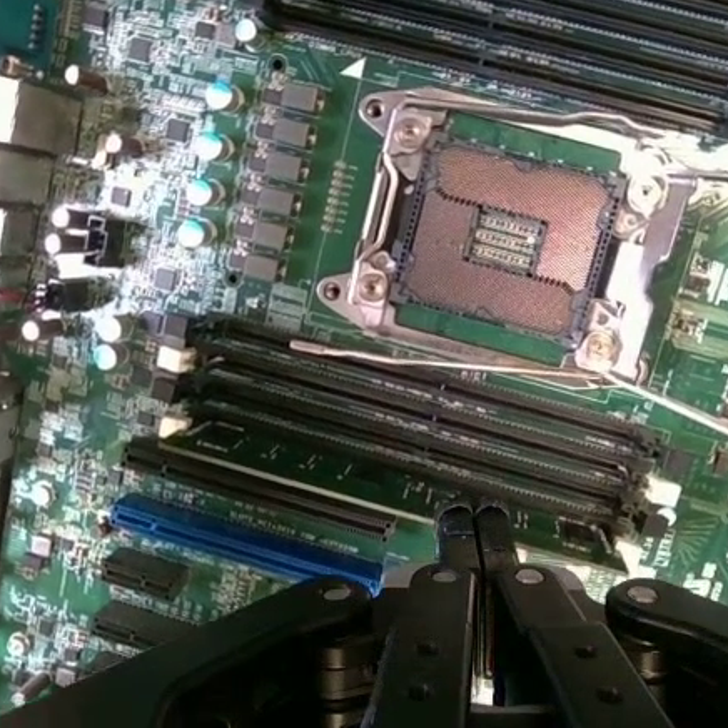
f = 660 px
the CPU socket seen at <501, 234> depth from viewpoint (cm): 19
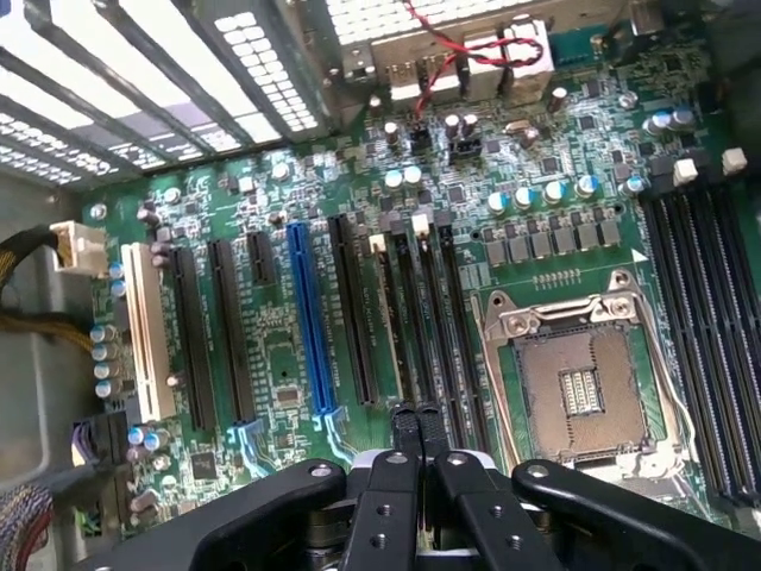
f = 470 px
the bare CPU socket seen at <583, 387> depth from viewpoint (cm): 21
